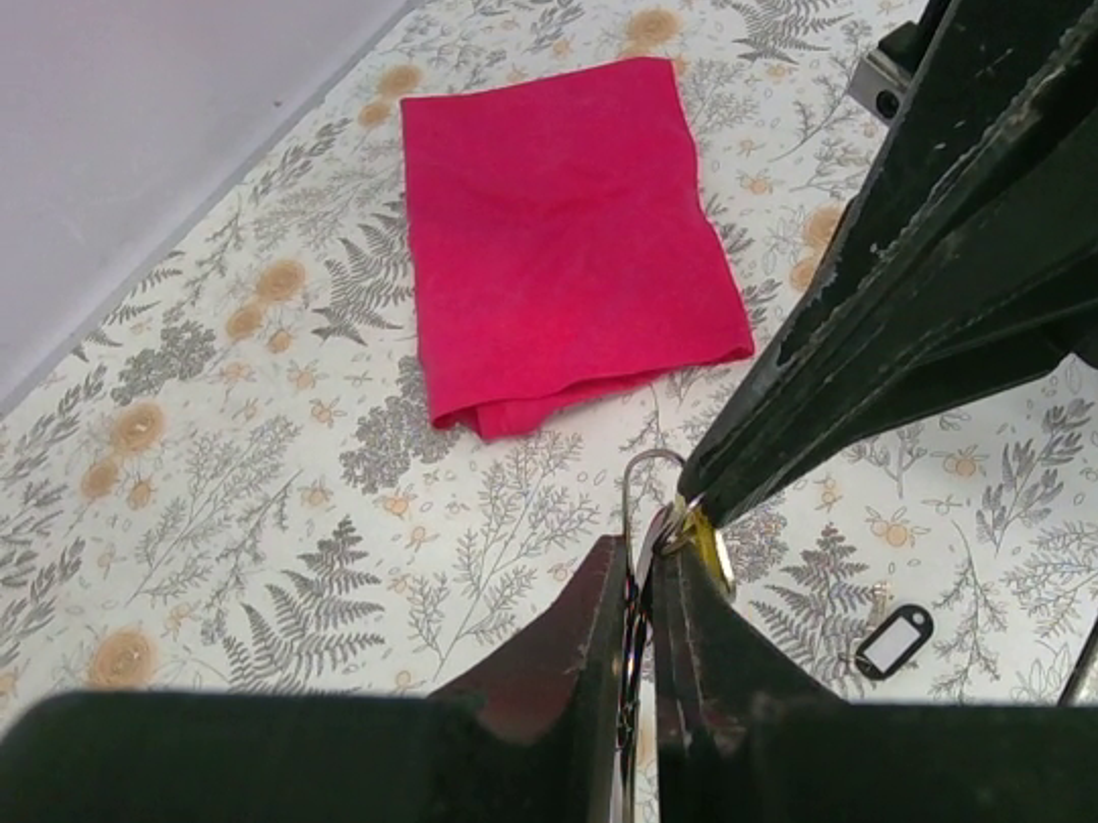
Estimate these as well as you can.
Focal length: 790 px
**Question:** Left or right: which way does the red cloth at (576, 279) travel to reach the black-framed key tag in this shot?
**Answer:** right

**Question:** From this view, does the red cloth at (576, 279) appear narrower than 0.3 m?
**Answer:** Yes

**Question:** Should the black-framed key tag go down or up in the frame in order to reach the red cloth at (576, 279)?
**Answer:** up

